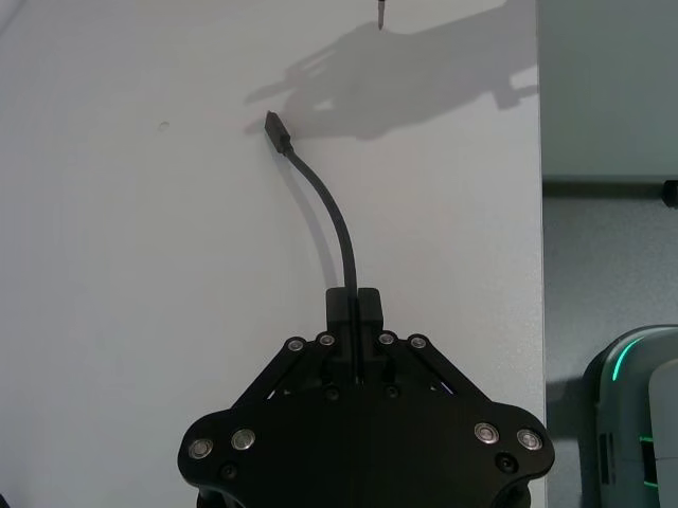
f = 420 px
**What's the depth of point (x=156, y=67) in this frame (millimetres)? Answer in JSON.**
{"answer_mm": 349}

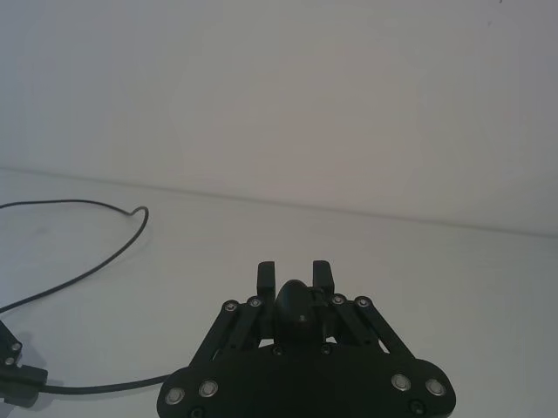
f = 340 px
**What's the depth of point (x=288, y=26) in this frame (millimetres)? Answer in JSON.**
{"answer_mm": 500}

